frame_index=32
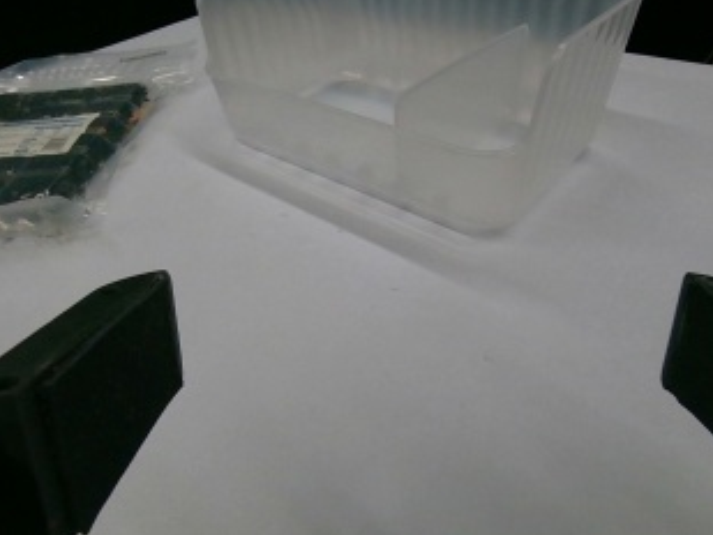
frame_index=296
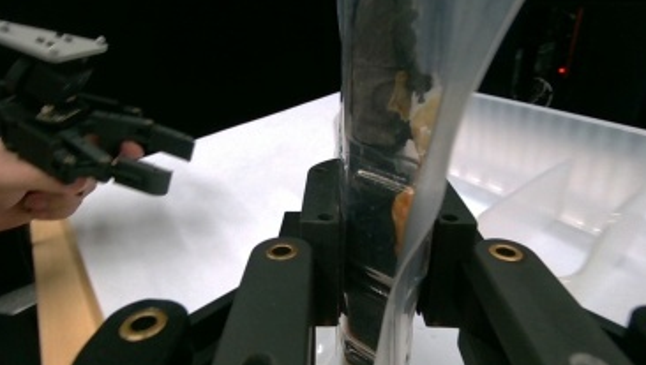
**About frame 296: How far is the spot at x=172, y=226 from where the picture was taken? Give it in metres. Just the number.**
0.390

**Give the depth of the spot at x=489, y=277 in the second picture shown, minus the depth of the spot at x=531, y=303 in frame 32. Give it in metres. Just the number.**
-0.147

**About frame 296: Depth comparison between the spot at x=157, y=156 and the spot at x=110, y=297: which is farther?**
spot at x=157, y=156

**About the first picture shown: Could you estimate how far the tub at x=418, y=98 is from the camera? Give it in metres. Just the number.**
0.244

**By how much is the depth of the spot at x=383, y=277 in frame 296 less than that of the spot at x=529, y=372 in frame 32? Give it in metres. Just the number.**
0.106

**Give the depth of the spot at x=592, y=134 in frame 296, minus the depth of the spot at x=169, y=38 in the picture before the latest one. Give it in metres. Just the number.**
-0.263

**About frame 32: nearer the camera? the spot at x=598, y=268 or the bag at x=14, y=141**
spot at x=598, y=268

